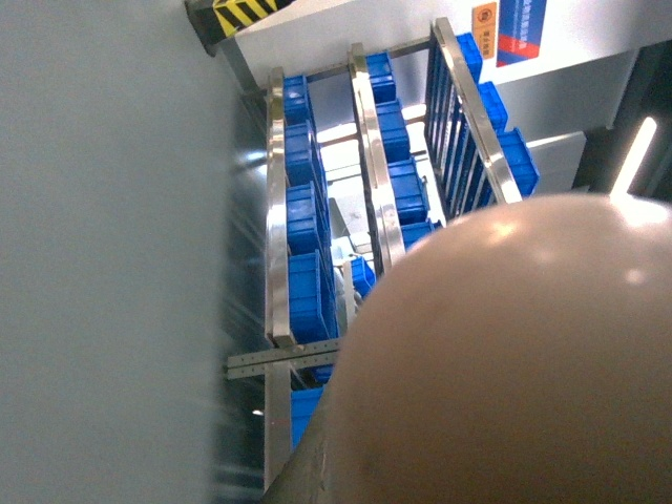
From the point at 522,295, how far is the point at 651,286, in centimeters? 1.8 cm
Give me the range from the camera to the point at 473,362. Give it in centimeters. 6.4 cm
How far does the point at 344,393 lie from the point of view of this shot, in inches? 3.1 in
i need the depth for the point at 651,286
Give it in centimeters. 6.2 cm
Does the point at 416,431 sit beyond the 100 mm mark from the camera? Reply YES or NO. NO
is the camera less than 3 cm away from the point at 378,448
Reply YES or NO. NO
